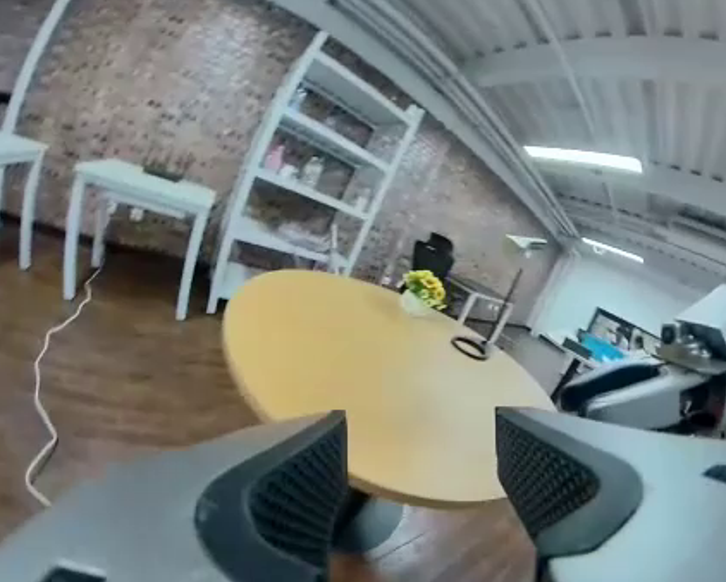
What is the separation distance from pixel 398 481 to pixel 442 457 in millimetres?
104

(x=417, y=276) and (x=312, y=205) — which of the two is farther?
(x=312, y=205)

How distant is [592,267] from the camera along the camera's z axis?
165.44 inches

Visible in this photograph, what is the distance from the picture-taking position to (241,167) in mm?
2136

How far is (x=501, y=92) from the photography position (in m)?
2.323

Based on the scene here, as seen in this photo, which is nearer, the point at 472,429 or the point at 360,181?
the point at 472,429

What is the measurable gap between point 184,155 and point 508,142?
3.552 m

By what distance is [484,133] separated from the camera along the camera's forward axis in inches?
108.03

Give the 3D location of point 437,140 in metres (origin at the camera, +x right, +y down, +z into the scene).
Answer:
(0.857, -1.851, 2.793)

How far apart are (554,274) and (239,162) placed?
6.154m

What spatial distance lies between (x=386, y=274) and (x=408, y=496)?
304.0 centimetres

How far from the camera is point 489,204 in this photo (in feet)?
11.852

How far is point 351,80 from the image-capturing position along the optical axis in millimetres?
1575

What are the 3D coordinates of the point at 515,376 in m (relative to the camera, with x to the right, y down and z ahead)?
(0.524, 0.309, 0.789)

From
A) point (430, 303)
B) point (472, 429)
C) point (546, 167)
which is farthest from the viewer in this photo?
point (546, 167)

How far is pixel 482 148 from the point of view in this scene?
3077 millimetres

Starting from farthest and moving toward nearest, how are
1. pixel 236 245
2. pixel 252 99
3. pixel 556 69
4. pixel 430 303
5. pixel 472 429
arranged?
pixel 236 245
pixel 252 99
pixel 556 69
pixel 430 303
pixel 472 429

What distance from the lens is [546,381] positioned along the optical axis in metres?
2.874

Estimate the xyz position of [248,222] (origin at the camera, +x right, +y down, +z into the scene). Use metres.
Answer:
(-0.957, -0.551, 2.094)

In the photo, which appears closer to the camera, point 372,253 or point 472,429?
point 472,429

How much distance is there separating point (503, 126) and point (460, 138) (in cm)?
60.5

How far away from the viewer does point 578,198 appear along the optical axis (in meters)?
3.654

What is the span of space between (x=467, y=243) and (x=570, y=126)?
218.4cm
